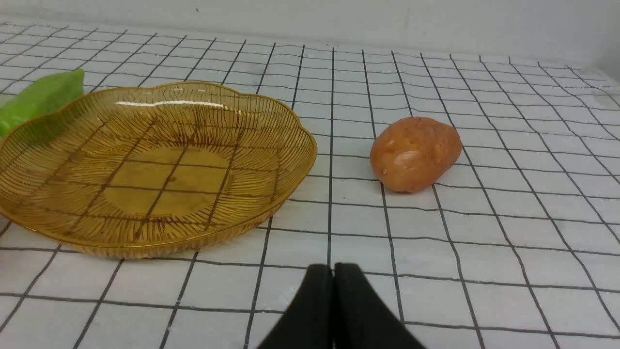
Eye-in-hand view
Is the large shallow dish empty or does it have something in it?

It is empty

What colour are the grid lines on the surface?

Black

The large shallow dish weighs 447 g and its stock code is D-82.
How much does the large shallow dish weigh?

447 g

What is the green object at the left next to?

The green object is next to the large shallow dish.

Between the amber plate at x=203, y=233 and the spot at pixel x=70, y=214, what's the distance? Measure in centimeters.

Around 13.1cm, point to point.

